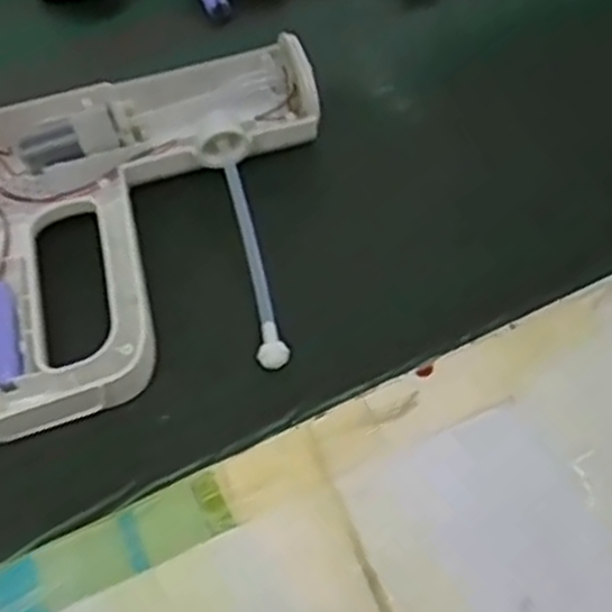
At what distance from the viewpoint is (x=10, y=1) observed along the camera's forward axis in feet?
1.870

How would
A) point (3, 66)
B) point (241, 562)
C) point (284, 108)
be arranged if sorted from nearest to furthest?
point (241, 562), point (284, 108), point (3, 66)

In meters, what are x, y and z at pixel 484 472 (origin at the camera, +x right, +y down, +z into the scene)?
(0.075, 0.069, 0.372)

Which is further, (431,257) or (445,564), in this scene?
(431,257)

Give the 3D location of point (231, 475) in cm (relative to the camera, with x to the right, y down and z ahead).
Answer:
(-3.2, 7.2, 38.4)

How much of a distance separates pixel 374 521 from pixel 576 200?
254 millimetres

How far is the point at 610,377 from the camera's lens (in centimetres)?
38.5

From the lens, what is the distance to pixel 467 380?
1.301ft

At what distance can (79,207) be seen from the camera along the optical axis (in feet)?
1.466

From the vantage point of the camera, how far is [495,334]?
42.0 cm

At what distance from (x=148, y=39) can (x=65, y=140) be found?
123 millimetres

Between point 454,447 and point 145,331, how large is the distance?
0.151m

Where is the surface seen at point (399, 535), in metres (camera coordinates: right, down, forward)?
(0.038, 0.093, 0.365)

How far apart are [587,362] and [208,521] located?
0.180 metres

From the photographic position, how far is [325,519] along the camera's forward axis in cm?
36.9

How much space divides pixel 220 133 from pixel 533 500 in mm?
241

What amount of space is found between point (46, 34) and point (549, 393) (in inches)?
15.20

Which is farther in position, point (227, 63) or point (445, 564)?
point (227, 63)

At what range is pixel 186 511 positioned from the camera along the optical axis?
375mm

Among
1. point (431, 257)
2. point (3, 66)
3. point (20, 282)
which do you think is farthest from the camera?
point (431, 257)

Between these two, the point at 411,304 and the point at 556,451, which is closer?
the point at 556,451

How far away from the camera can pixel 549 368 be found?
39.3cm

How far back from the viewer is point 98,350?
1.342 ft
